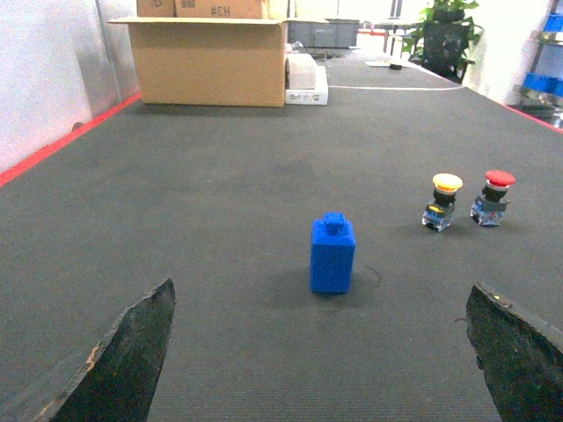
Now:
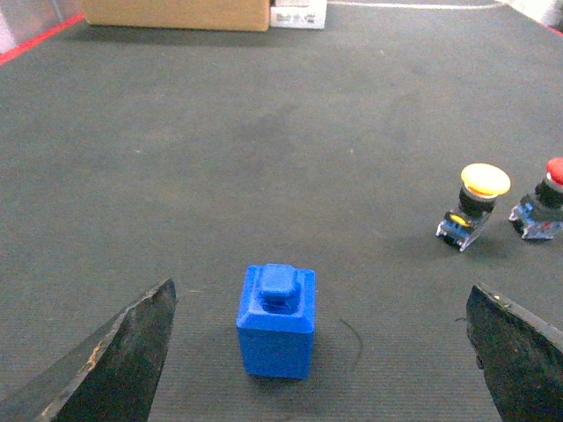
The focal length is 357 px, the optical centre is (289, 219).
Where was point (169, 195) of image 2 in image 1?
[237, 206]
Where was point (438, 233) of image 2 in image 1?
[423, 222]
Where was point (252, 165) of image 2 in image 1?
[290, 189]
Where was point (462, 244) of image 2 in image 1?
[439, 227]
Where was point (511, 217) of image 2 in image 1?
[471, 213]
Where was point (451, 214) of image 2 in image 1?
[429, 206]
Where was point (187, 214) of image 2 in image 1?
[253, 215]
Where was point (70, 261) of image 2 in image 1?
[182, 240]
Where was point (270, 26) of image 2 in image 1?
[285, 103]
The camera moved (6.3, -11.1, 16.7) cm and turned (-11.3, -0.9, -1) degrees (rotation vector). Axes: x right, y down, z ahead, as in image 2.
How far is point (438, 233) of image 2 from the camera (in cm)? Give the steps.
Match in image 1: (423, 222)
Lens distortion: small
Without the rotation = (423, 222) rotated by (11.3, 0.9, 1) degrees = (432, 153)
Disparity in y = 153 − 233 = -80 px
Pixels from centre = 153 − 219 = -66 px
Depth = (focal length × move down − pixels from centre × move ahead) / disparity = (357 × (-11.1) − (-66) × 16.7) / (-80) = (-3962.7 − (-1102.2)) / (-80) = -2860.5 / (-80) = 35.8 cm
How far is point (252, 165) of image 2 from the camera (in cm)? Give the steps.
Match in image 1: (290, 189)
Lens distortion: small
Without the rotation = (290, 189) rotated by (11.3, 0.9, 1) degrees = (297, 116)
Disparity in y = 116 − 165 = -49 px
Pixels from centre = 116 − 219 = -103 px
Depth = (focal length × move down − pixels from centre × move ahead) / disparity = (357 × (-11.1) − (-103) × 16.7) / (-49) = (-3962.7 − (-1720.1)) / (-49) = -2242.6 / (-49) = 45.8 cm
